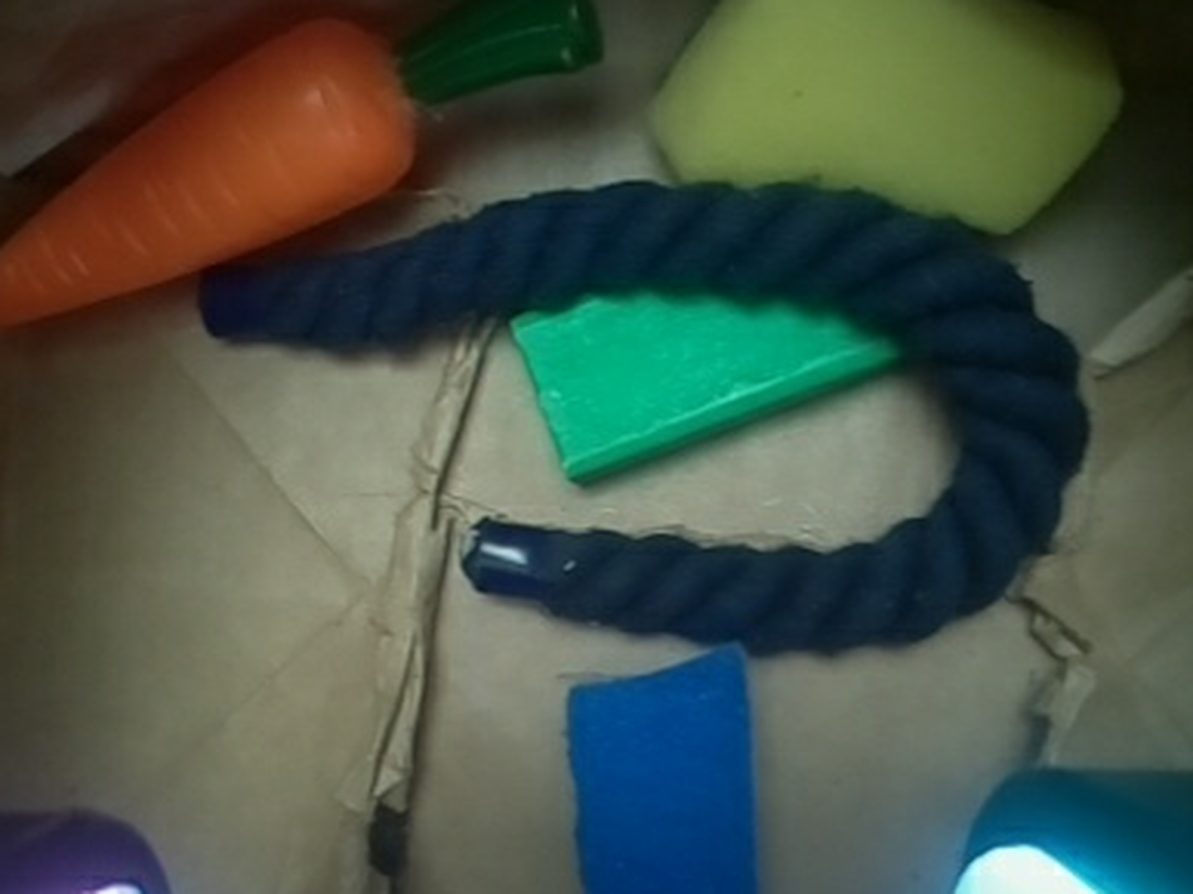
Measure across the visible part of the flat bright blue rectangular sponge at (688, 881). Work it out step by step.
Actual size ≈ 2.7 cm
Edges: (584, 888), (757, 877)
Apparent size = √((757 - 584)² + (888 - 877)²) = 173 px
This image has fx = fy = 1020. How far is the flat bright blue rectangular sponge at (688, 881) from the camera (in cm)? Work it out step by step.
Distance from the camera = focal length · actual size / apparent size = 1020 · 2.7 / 173 = 15.9 cm
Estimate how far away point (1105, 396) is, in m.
0.160
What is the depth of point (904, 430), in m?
0.170
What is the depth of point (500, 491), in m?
0.182
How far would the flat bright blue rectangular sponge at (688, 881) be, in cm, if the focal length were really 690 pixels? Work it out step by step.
Distance from the camera = focal length · actual size / apparent size = 690 · 2.7 / 173 = 10.8 cm
